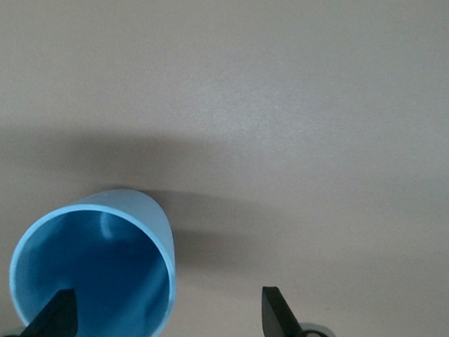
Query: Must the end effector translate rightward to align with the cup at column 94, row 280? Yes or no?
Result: No
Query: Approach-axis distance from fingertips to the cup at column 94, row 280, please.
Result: 4.1cm
